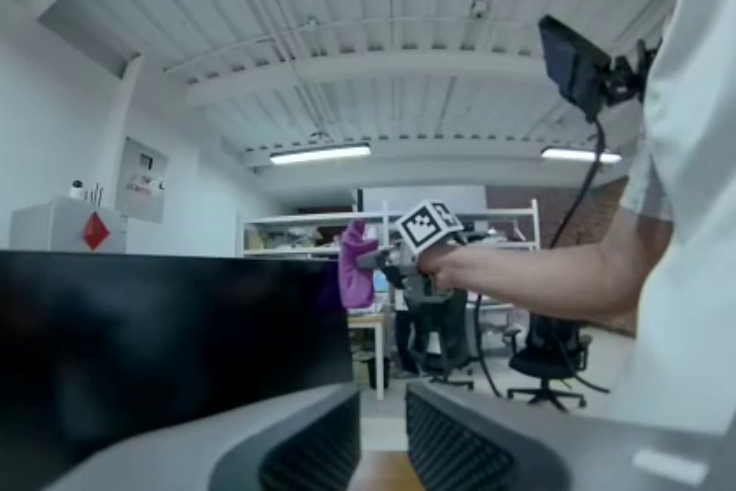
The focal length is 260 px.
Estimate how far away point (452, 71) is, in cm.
167.5
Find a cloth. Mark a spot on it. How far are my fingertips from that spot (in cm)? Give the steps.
Where the fingertips would meet: pixel (383, 379), depth ≈ 11.0 cm
Cloth: pixel (356, 286), depth ≈ 49.4 cm
Ahead = object depth - fingertip depth = 49.4 - 11.0 = 38.4 cm
Right of the fingertips ≈ -2.5 cm
Down from the fingertips ≈ 0.1 cm
Straight-line distance = √(ahead² + right² + down²) = √(38.4² + (-2.5)² + 0.1²) = 38.5 cm
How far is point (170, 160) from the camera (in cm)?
182.5
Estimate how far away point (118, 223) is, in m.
1.12
